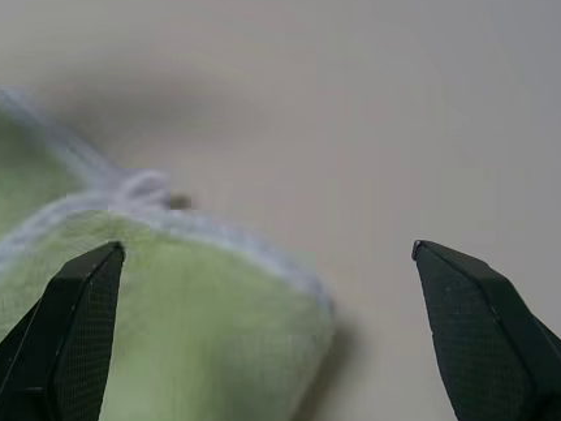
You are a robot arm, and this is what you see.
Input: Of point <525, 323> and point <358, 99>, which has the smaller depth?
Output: Point <525, 323>
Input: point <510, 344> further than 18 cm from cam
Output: No
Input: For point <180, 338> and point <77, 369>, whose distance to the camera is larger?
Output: Point <180, 338>
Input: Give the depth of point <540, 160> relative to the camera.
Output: Roughly 23.2 cm
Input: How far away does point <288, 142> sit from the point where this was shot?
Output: Roughly 25.2 cm
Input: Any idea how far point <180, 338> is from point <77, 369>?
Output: Roughly 11.8 cm
